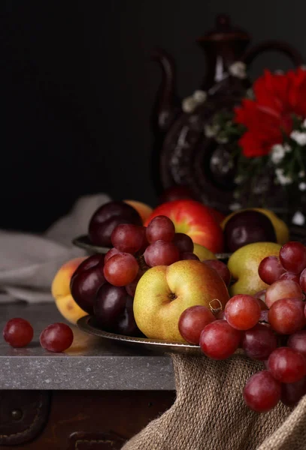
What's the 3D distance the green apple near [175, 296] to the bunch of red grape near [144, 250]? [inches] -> 2.8 in
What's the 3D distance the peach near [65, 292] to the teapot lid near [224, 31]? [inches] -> 20.9 in
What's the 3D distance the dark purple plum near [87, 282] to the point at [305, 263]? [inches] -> 8.1 in
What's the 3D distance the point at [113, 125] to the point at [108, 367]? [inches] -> 39.8 in
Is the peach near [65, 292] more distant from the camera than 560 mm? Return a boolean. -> True
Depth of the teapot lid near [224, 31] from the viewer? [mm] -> 1531 mm
